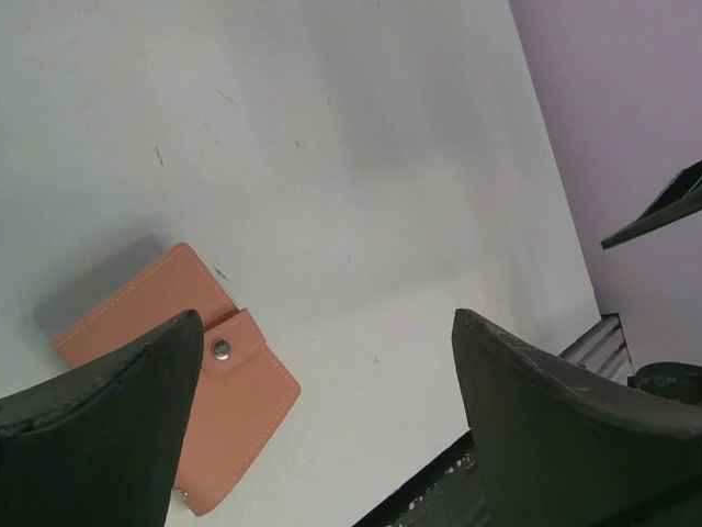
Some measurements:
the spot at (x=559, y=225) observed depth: 0.662 metres
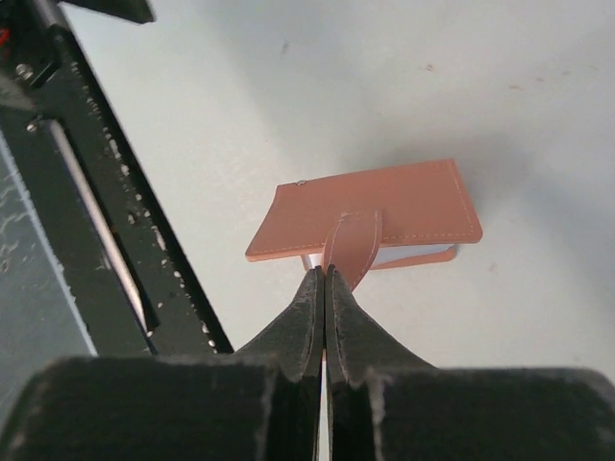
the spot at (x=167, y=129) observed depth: 0.373 metres
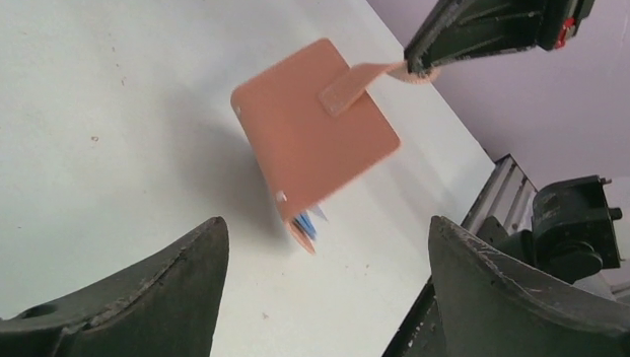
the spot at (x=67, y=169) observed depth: 0.267 metres
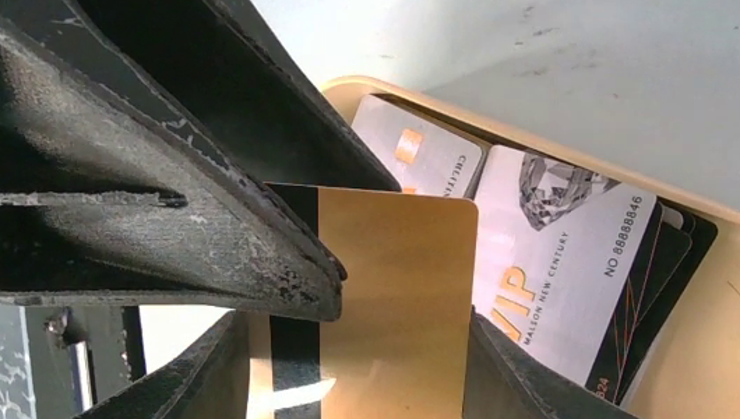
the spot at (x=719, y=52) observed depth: 0.184 metres
